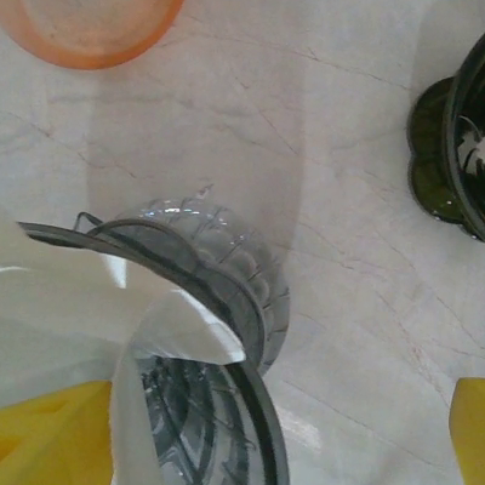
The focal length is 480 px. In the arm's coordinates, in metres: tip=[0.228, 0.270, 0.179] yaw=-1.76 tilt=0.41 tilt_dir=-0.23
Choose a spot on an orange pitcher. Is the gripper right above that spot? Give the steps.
Orange pitcher: at (85, 0)
Going straight down, the gripper lands at: (283, 405)
Error right in the image ≈ -0.097 m
Error up in the image ≈ 0.146 m
Image right, in the arm's axes = (cos(yaw), sin(yaw)) = (cos(-1.76), sin(-1.76)) = (-0.188, -0.982)
Image up, in the arm's axes = (-sin(yaw), cos(yaw)) = (0.982, -0.188)
Move = error right × image right + error up × image up = -0.097 × (-0.188, -0.982) + 0.146 × (0.982, -0.188) = (0.162, 0.068) m
New position = tip + move = (0.228, 0.270) + (0.162, 0.068) = (0.390, 0.338) m
Length of the move = √(0.162² + 0.068²) = 0.176 m
Lined up (within 0.02 m)? 0.176 ≥ 0.02, so no
